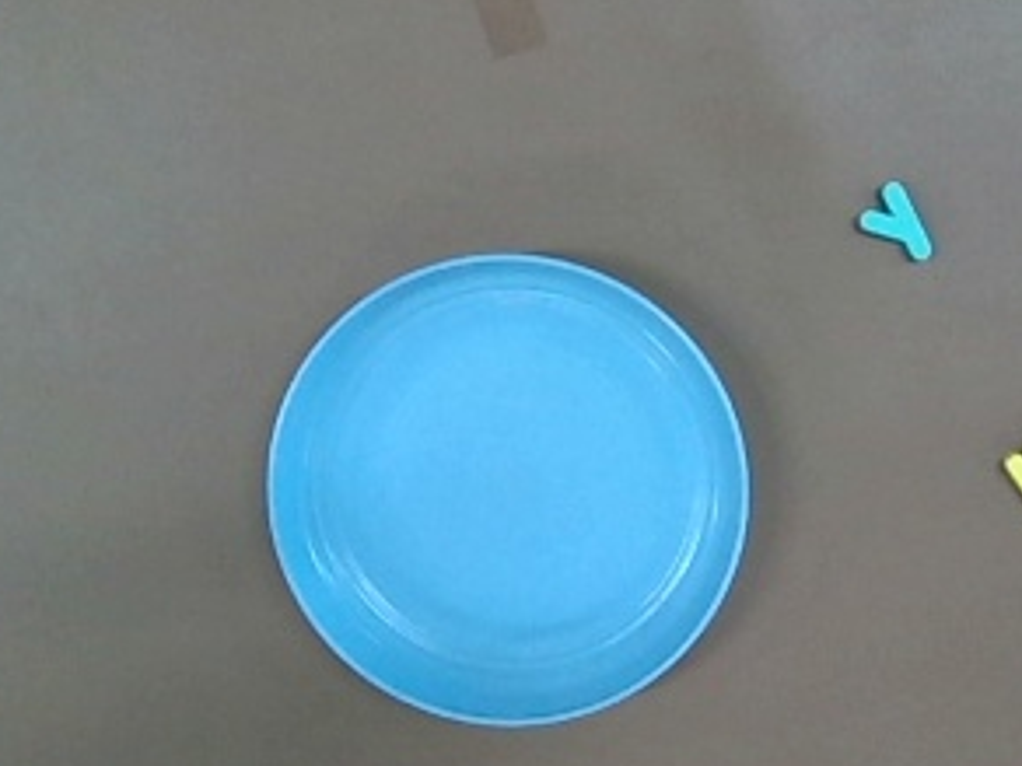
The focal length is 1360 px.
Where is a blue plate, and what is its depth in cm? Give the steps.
Pixel: (509, 449)
Edge pixels: (271, 491), (747, 491)
Span in the image = 747 − 271 = 476 px
Actual span ≈ 19.6 cm
Depth = focal length × actual span / span in the image = 1360 × 19.6 / 476 = 56.0 cm
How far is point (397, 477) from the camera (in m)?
0.577
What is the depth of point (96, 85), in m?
0.565
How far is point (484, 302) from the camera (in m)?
0.568
